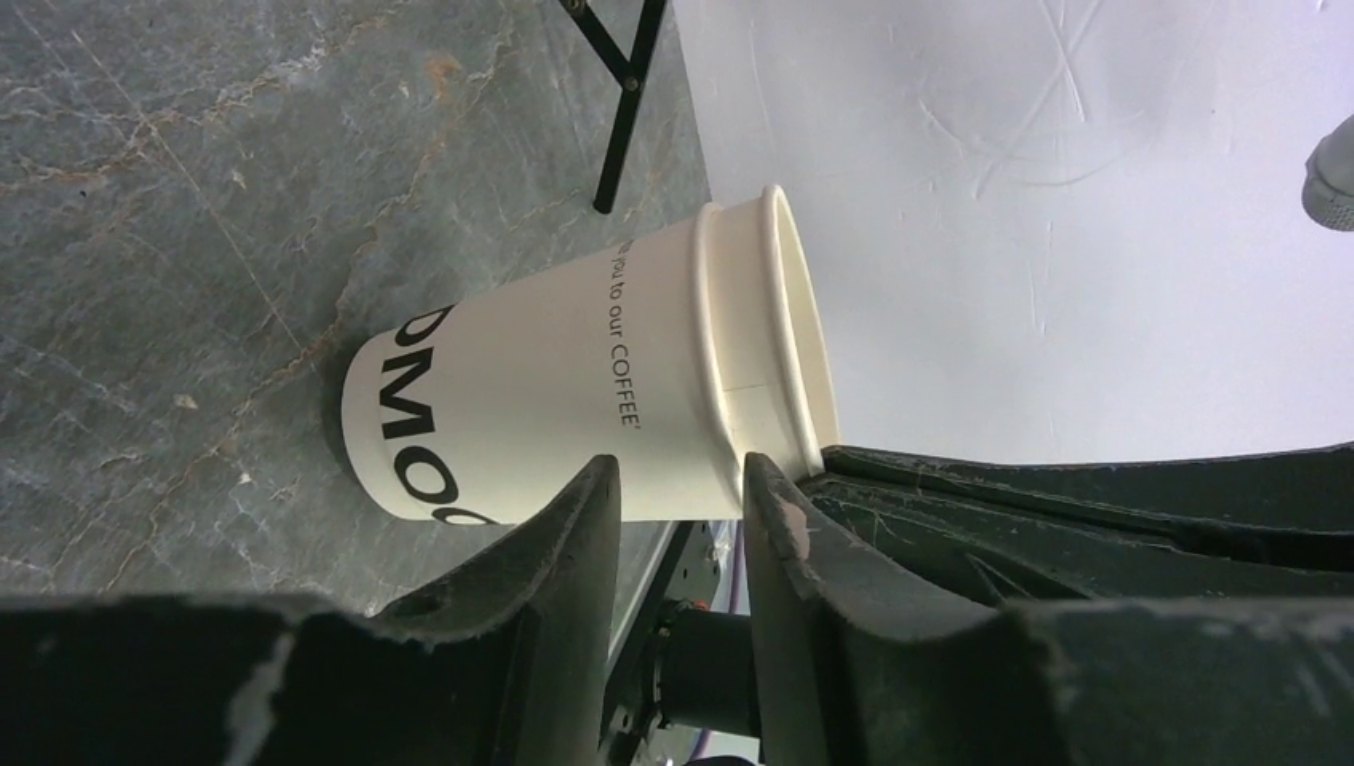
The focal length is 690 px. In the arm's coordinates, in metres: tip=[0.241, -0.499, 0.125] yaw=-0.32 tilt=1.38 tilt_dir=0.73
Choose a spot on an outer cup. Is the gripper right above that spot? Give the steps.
Outer cup: at (641, 358)
Going straight down, the gripper lands at: (305, 475)
Gap right in the picture ≈ -0.002 m
Gap up in the picture ≈ 0.026 m
Picture right, in the arm's axes = (cos(yaw), sin(yaw)) = (cos(-0.32), sin(-0.32)) = (0.949, -0.315)
Picture up, in the arm's axes = (-sin(yaw), cos(yaw)) = (0.315, 0.949)
Move = gap right × picture right + gap up × picture up = -0.002 × (0.949, -0.315) + 0.026 × (0.315, 0.949) = (0.006, 0.025) m
Target = tip + move = (0.241, -0.499) + (0.006, 0.025) = (0.247, -0.474) m
Distance to move = √(0.006² + 0.025²) = 0.026 m
Lined up (within 0.02 m)? 0.026 ≥ 0.02, so no
